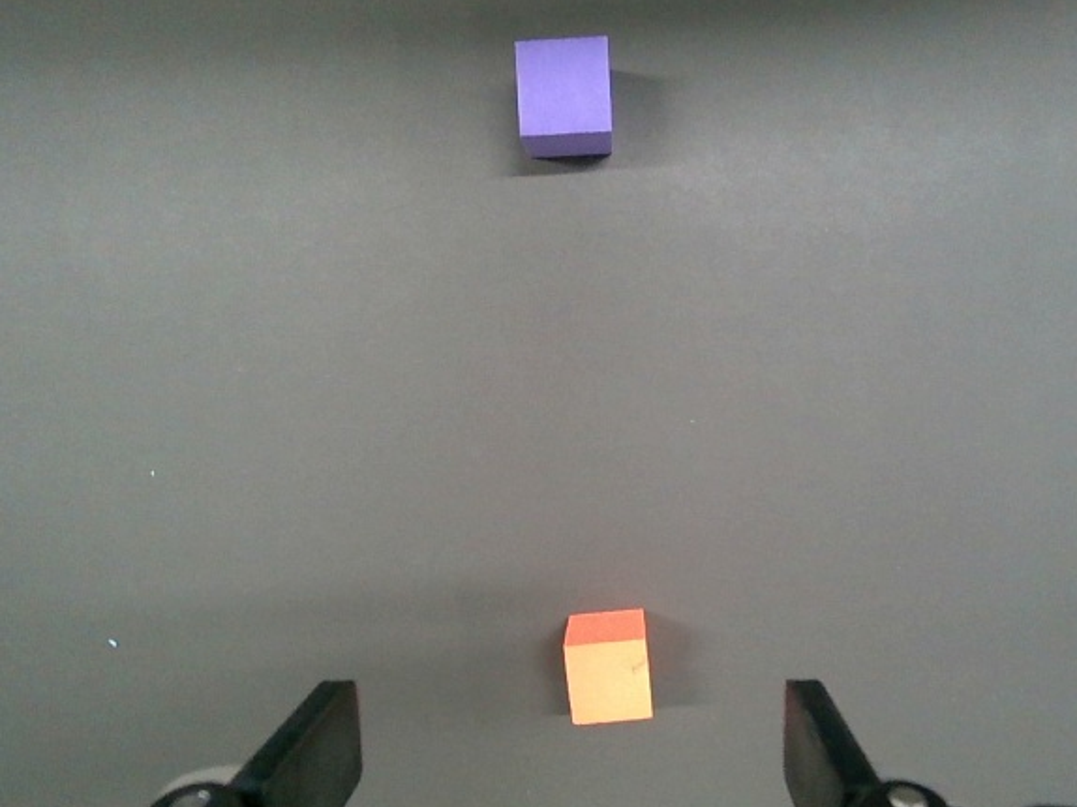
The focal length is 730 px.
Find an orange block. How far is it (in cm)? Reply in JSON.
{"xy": [610, 665], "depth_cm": 53.3}
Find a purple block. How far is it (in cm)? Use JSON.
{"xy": [565, 94], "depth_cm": 47.2}
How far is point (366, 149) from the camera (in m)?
0.535
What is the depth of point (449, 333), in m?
0.555
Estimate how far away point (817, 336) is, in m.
0.551
